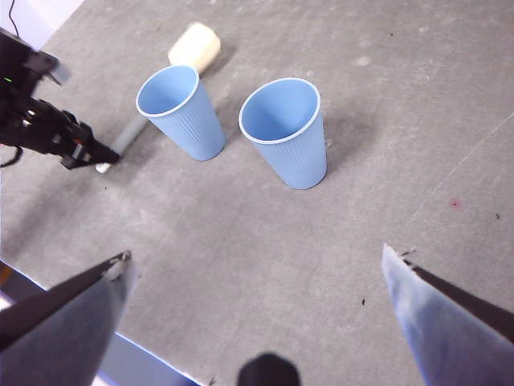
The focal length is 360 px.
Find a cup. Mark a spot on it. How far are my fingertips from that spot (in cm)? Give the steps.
Where the fingertips would meet: pixel (263, 261), depth ≈ 13.4 cm
Cup: pixel (172, 98), depth ≈ 46.9 cm
Ahead = object depth − fingertip depth = 46.9 − 13.4 = 33.5 cm
Right of the fingertips ≈ -11.8 cm
Down from the fingertips ≈ -14.6 cm
Total distance = √(ahead² + right² + down²) = √(33.5² + (-11.8)² + (-14.6)²) = 38.4 cm
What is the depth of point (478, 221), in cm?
34.0
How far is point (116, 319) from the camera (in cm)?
11.2
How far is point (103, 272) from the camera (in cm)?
10.7
